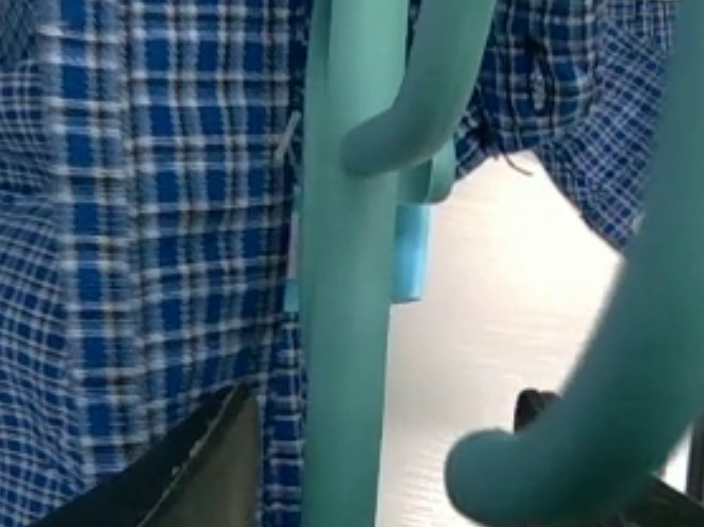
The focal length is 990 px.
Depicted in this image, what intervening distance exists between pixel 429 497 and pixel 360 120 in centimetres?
24.8

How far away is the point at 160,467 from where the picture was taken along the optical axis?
0.355 ft

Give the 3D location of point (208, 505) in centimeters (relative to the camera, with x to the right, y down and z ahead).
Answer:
(-1.5, 2.6, 10.7)

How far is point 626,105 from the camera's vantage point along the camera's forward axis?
0.386m

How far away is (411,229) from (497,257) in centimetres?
24.7

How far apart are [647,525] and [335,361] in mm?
51

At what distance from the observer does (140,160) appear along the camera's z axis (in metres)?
0.141

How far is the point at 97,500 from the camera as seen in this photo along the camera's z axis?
9.9cm

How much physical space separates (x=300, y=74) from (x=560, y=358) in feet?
0.794

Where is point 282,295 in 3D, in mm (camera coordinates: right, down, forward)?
(-11, 5, 156)

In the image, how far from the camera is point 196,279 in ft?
0.492

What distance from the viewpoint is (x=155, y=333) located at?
0.489 feet

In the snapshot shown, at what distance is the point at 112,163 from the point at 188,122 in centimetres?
1.3

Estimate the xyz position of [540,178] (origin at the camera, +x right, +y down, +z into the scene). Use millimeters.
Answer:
(76, -34, 394)

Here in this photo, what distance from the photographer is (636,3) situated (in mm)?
413

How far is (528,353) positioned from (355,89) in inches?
10.11

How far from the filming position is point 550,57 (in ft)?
0.603

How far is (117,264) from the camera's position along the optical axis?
0.466 feet
